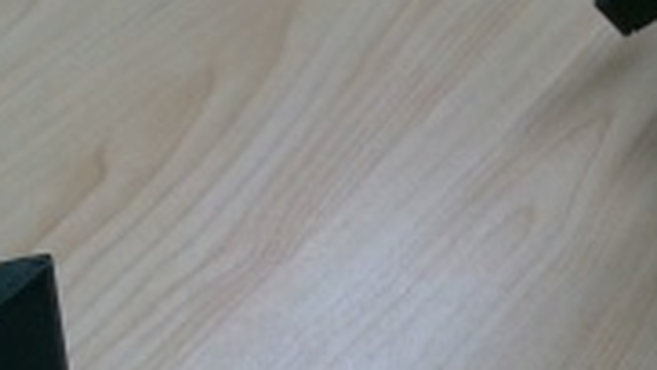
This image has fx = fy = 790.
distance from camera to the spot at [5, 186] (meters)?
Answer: Around 0.297 m.
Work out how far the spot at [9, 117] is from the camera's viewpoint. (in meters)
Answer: Around 0.336 m.
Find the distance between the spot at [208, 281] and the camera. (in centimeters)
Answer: Around 27.2 cm.
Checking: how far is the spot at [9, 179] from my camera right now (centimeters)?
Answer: Around 30.2 cm.
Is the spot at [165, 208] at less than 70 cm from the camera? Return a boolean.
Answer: True
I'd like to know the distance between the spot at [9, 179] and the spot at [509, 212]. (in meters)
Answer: Around 0.189 m.
